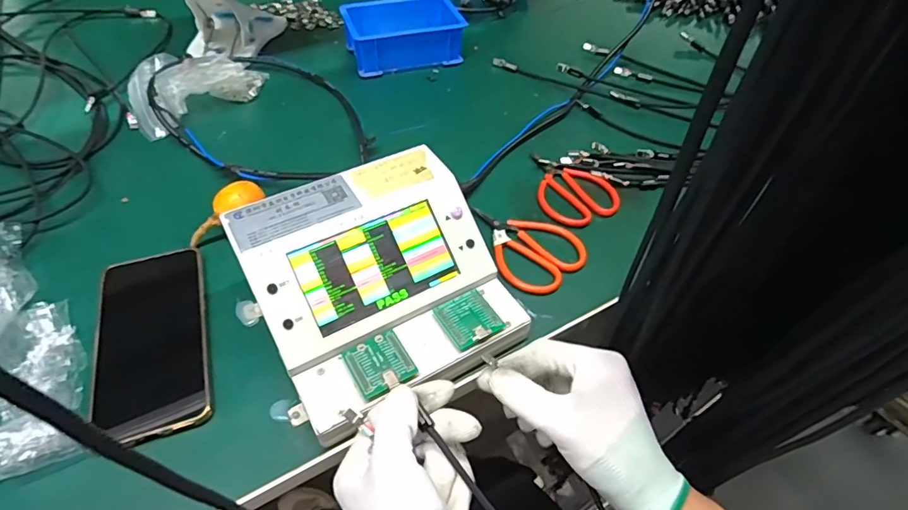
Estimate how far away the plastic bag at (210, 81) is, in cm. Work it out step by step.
Edge pixels: (138, 128), (267, 73)
Physical size parallel to the image plane: about 16.5 cm
Size in the image = sqrt((267 - 138)^2 + (128 - 73)^2) = 140 px
Focal length: about 500 px
Distance = focal length * physical size / size in the image = 500 * 16.5 / 140 = 58.9 cm
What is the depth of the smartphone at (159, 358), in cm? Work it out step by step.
Edge pixels: (139, 258), (152, 439)
Physical size parallel to the image plane: about 13.8 cm
Size in the image = sqrt((152 - 139)^2 + (439 - 258)^2) = 181 px
Distance = focal length * physical size / size in the image = 500 * 13.8 / 181 = 38.1 cm
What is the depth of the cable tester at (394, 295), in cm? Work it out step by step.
Edge pixels: (231, 210), (346, 437)
Physical size parallel to the image plane: about 18.6 cm
Size in the image = sqrt((346 - 231)^2 + (437 - 210)^2) = 254 px
Distance = focal length * physical size / size in the image = 500 * 18.6 / 254 = 36.6 cm
